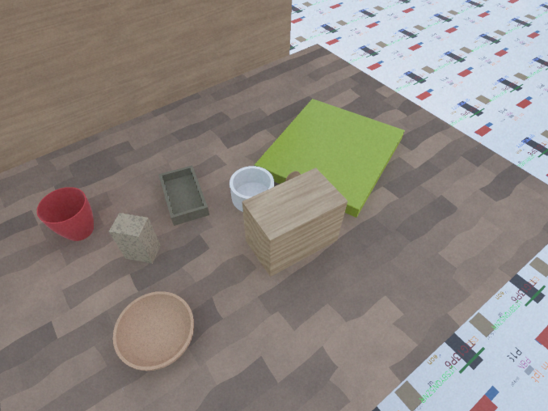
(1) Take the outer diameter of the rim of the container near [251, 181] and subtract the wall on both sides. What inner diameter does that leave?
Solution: 58 millimetres
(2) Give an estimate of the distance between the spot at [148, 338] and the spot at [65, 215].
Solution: 238 millimetres
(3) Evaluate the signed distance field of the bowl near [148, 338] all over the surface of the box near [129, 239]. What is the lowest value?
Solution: 57 millimetres
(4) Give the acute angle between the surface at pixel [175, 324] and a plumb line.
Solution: 90 degrees
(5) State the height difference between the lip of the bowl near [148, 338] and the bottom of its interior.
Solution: 19 millimetres
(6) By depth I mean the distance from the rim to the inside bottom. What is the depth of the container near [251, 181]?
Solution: 32 millimetres
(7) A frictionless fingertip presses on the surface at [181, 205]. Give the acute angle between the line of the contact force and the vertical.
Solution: 0 degrees
